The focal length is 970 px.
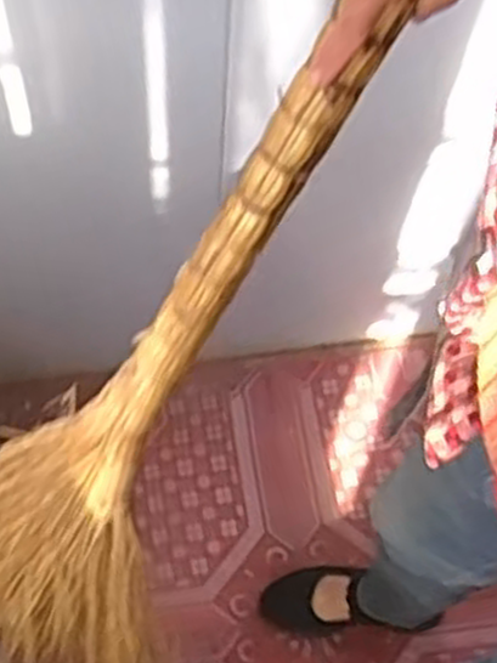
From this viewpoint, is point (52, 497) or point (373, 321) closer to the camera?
point (52, 497)

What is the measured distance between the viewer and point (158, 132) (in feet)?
3.376

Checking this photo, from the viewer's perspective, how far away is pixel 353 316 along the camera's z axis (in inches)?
60.18

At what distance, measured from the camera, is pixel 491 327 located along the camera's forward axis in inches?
16.37

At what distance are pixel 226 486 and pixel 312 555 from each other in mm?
159

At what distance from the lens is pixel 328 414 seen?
148.1 centimetres

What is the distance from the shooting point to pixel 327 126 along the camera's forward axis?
636 mm

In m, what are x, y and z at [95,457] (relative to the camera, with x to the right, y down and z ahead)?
(-0.127, 0.104, 0.795)

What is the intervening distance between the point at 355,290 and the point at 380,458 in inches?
10.33

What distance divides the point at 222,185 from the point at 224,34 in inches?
8.36

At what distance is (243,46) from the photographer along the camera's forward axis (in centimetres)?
95.9

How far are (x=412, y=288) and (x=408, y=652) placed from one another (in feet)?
1.645

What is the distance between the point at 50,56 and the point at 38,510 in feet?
1.393

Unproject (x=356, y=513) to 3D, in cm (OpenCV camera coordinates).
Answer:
(15.3, 26.0, 139.7)

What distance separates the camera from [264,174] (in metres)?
0.656

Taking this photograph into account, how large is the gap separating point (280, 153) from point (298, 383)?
2.874 ft

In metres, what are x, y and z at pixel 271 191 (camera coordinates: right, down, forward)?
(0.014, -0.091, 0.657)

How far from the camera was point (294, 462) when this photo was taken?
1.439 meters

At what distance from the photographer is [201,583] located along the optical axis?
52.26 inches
